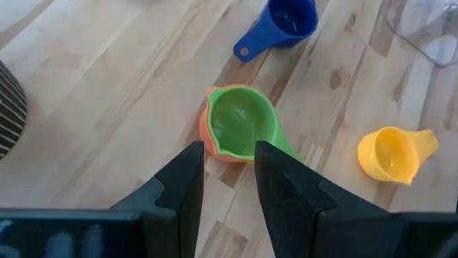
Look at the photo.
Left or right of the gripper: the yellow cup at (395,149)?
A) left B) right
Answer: B)
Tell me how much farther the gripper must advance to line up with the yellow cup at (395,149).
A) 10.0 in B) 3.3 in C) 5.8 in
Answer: A)
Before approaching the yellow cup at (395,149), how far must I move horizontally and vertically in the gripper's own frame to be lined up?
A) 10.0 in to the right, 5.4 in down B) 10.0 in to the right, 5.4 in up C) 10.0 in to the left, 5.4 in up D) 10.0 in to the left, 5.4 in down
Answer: A)
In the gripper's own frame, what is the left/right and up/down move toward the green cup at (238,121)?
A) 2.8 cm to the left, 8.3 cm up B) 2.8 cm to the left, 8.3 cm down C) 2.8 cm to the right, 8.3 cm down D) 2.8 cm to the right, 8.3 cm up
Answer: C)
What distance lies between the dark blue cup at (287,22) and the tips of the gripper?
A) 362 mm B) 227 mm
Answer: A)
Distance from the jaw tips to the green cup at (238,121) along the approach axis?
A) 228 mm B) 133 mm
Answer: A)
